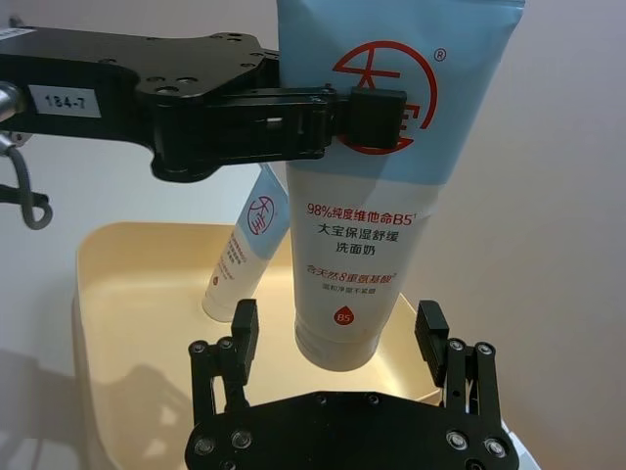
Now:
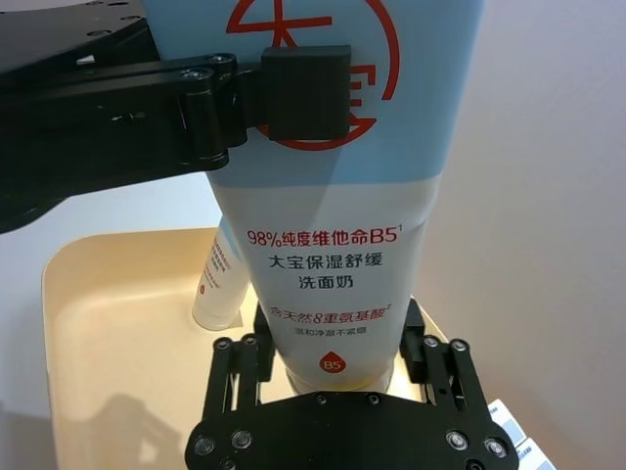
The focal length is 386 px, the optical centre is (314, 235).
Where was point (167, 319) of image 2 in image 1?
[179, 308]
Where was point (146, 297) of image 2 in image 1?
[160, 286]
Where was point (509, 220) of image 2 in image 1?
[499, 234]
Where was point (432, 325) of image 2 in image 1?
hidden
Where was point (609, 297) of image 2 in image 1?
[585, 304]
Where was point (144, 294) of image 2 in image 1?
[158, 283]
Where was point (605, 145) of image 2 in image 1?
[585, 171]
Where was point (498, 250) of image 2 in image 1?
[489, 260]
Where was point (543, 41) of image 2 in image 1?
[535, 79]
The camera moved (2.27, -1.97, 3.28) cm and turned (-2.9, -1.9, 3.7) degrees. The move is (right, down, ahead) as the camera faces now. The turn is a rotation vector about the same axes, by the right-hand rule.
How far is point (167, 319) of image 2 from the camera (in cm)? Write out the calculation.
Same point in image 1: (179, 308)
Lens distortion: small
Without the rotation = (179, 308) rotated by (2.9, 1.9, -3.7) degrees = (199, 295)
Parallax in x = 199 - 167 = 32 px
Pixels from centre = 199 - 314 = -115 px
Depth = (focal length * move right - pixels from centre * move ahead) / parallax = (386 * 2.27 - (-115) * 3.28) / 32 = (876.22 - (-377.2)) / 32 = 1253.42 / 32 = 39.2 cm
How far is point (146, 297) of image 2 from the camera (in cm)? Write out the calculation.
Same point in image 1: (160, 286)
Lens distortion: small
Without the rotation = (160, 286) rotated by (2.9, 1.9, -3.7) degrees = (178, 275)
Parallax in x = 178 - 146 = 32 px
Pixels from centre = 178 - 314 = -136 px
Depth = (focal length * move right - pixels from centre * move ahead) / parallax = (386 * 2.27 - (-136) * 3.28) / 32 = (876.22 - (-446.08)) / 32 = 1322.3 / 32 = 41.3 cm
